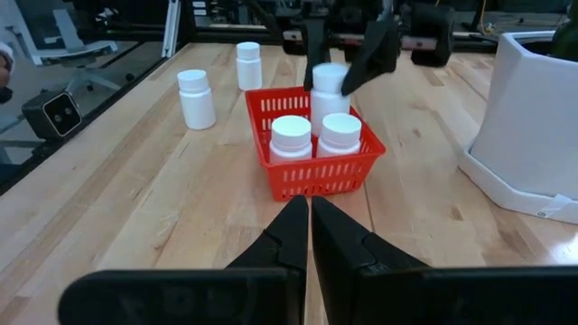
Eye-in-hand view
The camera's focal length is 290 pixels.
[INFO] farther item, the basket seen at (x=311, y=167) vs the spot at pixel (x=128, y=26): The spot at pixel (x=128, y=26)
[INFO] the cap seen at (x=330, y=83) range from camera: 280 mm
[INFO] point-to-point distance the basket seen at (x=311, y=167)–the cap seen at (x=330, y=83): 86 mm
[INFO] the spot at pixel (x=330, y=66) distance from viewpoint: 295 mm
